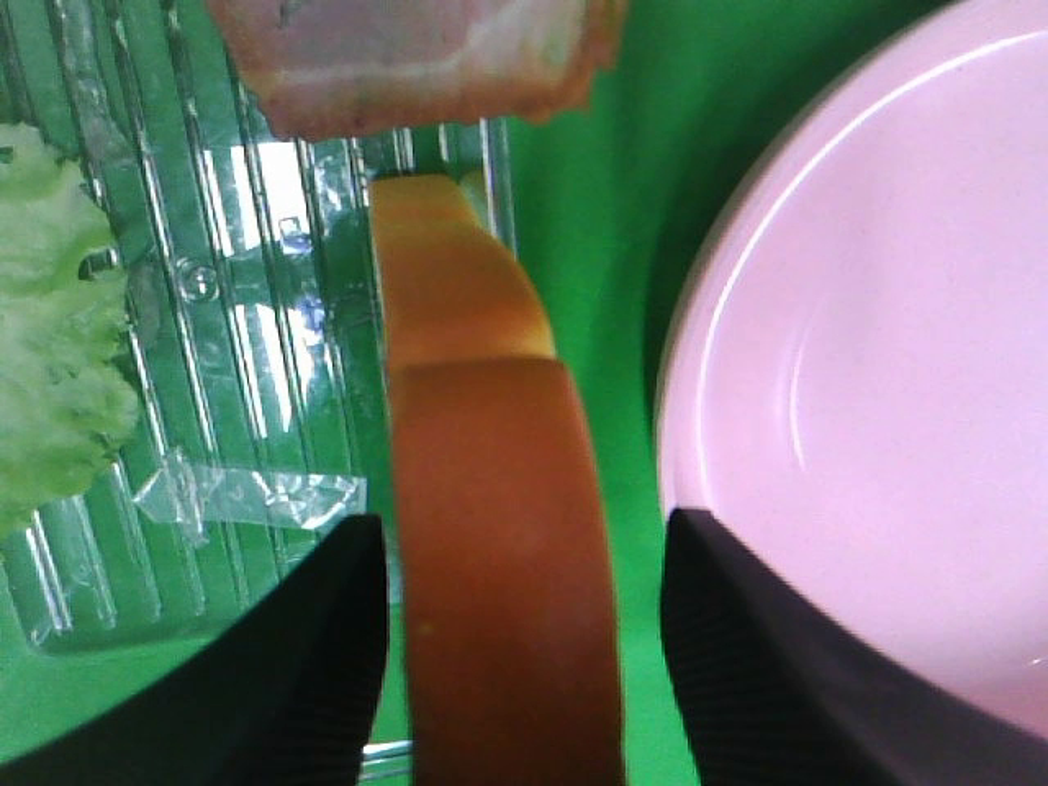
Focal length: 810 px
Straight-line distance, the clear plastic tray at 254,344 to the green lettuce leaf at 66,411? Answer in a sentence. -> They're about 4.6 cm apart.
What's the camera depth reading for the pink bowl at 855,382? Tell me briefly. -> Roughly 21.1 cm.
